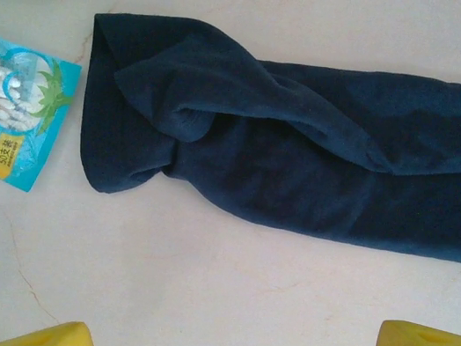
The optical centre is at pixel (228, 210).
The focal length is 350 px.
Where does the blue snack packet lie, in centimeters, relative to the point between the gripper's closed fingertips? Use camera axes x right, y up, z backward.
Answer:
-14.7, 11.0, -13.3
